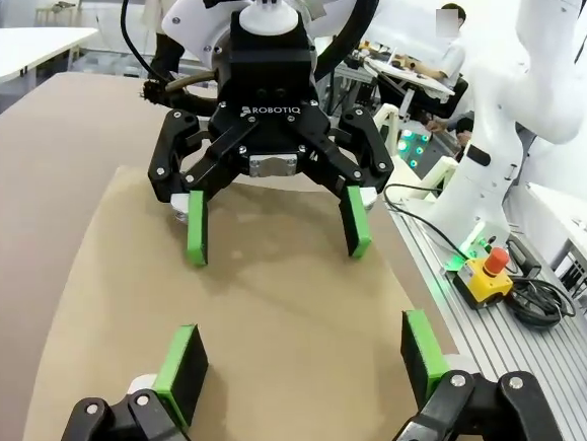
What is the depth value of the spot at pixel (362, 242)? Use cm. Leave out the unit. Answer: 20.6
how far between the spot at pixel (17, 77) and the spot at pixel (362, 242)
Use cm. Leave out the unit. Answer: 81.6
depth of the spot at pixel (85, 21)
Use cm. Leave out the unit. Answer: 261.7
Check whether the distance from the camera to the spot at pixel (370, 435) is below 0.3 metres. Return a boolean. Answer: True
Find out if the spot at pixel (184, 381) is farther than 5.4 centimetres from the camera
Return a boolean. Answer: True
